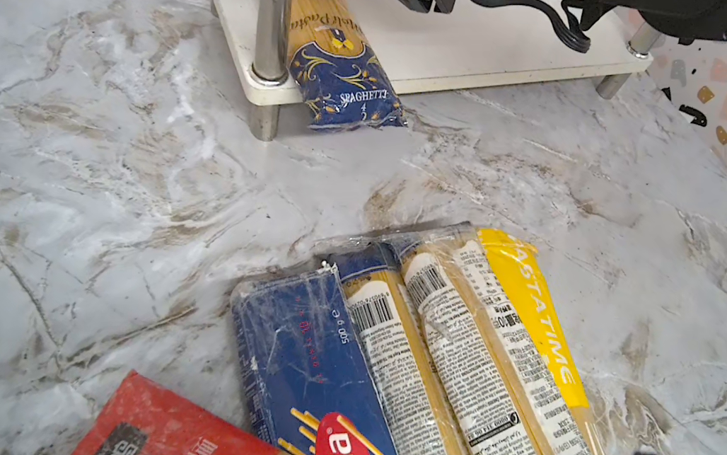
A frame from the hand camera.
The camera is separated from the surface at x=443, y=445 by 294 millimetres.
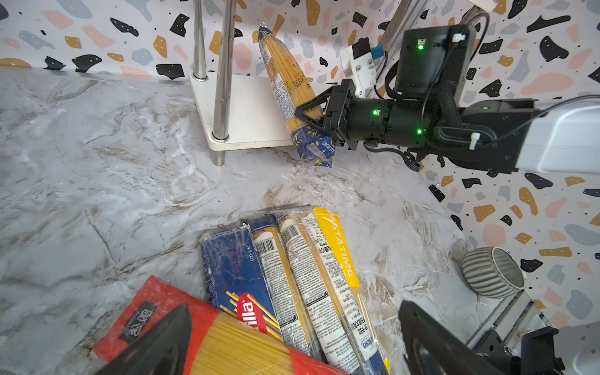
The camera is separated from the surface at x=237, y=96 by 440 millimetres.
